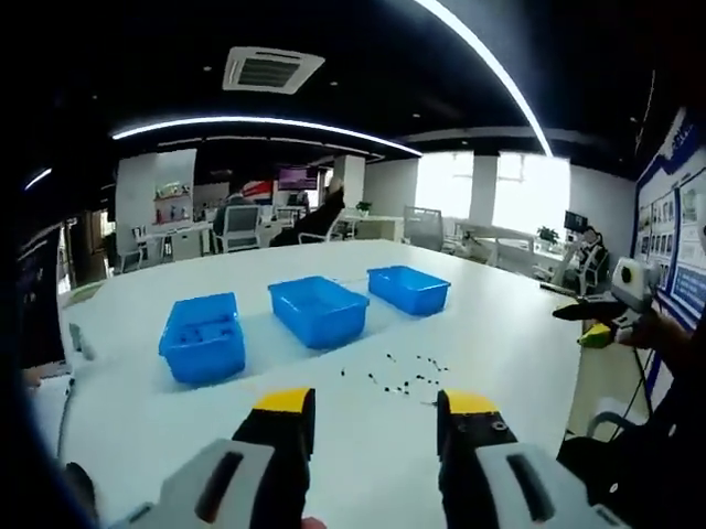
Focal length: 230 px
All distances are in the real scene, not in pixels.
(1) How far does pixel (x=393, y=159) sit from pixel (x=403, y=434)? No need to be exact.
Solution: 5.5 meters
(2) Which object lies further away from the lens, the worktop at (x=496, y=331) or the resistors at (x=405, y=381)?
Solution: the worktop
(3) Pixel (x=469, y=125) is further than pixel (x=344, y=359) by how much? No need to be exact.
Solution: 2.7 meters
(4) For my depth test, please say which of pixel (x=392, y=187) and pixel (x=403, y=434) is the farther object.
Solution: pixel (x=392, y=187)
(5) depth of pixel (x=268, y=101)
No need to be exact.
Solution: 2.2 meters
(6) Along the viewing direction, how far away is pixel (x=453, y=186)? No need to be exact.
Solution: 4.4 meters
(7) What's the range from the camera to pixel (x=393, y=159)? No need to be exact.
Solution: 4.8 meters
